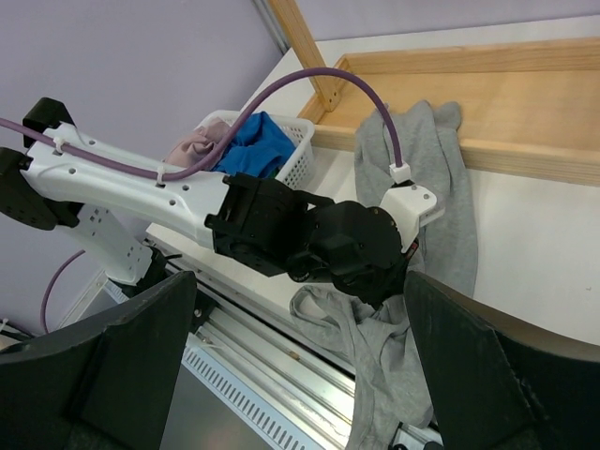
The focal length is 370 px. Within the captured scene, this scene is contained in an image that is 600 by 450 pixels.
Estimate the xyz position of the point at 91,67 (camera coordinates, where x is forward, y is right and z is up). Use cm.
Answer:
(77.6, -45.4, 34.6)

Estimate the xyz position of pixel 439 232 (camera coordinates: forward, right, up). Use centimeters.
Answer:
(53.8, 19.9, -0.6)

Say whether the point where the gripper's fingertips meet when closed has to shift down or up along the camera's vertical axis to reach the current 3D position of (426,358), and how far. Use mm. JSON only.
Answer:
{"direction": "down", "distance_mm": 25}

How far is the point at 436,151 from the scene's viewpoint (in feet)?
1.84

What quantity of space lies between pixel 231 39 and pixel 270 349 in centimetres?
84.4

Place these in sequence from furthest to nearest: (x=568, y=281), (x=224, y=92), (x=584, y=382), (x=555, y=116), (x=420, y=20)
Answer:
(x=224, y=92), (x=420, y=20), (x=555, y=116), (x=568, y=281), (x=584, y=382)

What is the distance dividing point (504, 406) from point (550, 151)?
1.682 ft

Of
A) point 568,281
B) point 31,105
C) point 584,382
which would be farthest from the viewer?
point 31,105

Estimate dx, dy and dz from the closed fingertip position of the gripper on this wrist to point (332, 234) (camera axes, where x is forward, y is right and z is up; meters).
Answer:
(0.165, 0.026, 0.014)

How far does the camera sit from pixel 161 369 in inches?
4.44

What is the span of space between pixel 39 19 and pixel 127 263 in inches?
20.88

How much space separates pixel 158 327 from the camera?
111mm

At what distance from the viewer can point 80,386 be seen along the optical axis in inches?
2.84

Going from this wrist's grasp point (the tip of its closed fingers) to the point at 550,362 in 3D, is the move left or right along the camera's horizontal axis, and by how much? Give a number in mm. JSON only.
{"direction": "right", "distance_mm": 44}

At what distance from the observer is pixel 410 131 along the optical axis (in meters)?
0.60

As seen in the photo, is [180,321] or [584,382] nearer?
[584,382]

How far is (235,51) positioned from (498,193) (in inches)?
32.09

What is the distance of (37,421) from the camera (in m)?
0.06

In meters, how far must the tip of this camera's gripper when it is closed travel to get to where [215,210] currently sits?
0.20

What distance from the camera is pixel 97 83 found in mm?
793

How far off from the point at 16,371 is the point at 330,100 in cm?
82.3

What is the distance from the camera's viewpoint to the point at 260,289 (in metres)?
0.64

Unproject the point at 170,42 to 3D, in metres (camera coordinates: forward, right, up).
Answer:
(0.884, -0.325, 0.453)

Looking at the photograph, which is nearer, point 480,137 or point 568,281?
point 568,281

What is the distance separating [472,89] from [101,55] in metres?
0.77

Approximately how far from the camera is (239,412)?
53.4 centimetres

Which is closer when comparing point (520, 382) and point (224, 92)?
point (520, 382)
